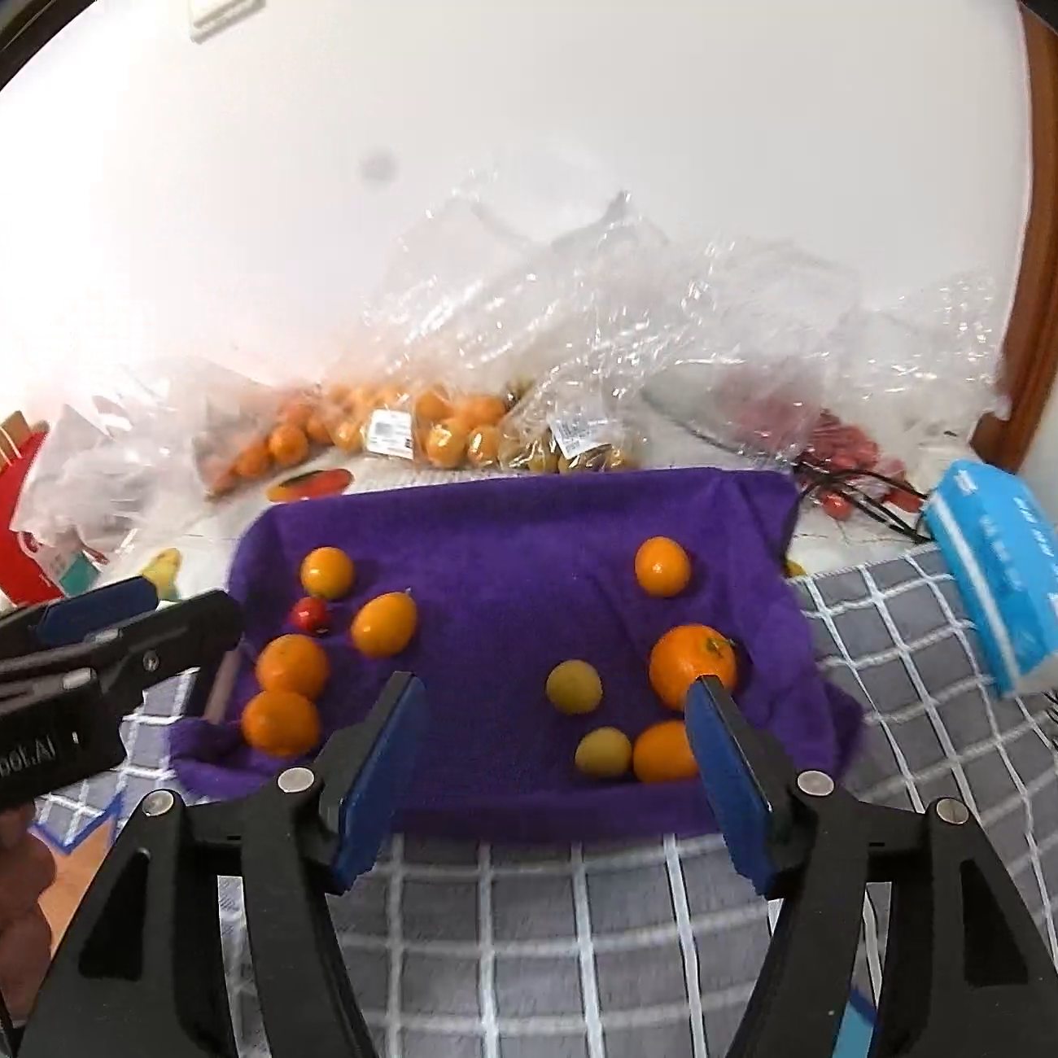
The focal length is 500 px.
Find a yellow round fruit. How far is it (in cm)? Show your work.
Location: (575, 692)
Opposite edges: (545, 686), (601, 686)
Size in the image = 601 - 545 = 56 px
Real size: about 2.8 cm
Distance from the camera = focal length * real size / size in the image = 500 * 2.8 / 56 = 25.0 cm
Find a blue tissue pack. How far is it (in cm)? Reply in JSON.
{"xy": [973, 512], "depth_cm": 24.4}
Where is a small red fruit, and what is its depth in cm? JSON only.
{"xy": [312, 618], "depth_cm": 27.7}
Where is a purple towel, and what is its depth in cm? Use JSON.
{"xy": [516, 570], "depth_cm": 31.5}
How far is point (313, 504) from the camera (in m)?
0.33
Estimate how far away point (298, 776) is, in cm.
7.1
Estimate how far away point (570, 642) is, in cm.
27.5
